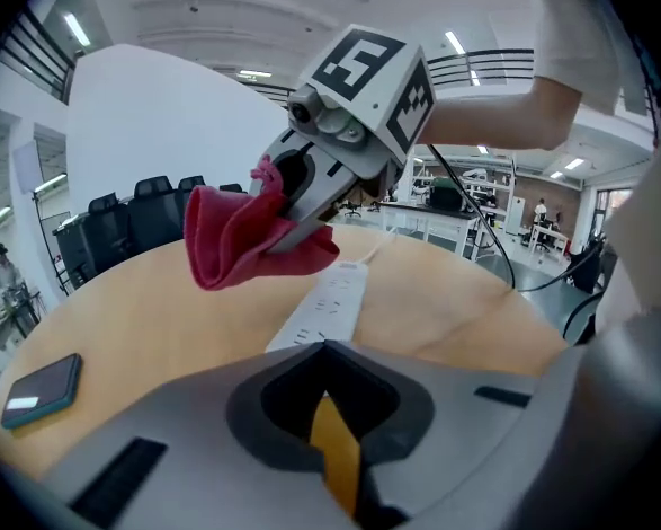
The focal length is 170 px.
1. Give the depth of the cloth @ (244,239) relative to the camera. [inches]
5.0 inches
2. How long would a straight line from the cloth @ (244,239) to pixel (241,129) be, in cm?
292.4 centimeters
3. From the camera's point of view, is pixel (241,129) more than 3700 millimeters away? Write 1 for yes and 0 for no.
0
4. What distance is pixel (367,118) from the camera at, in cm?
8.8 centimeters
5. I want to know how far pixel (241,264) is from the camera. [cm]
12.9 centimeters
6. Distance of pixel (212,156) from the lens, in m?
1.777 meters
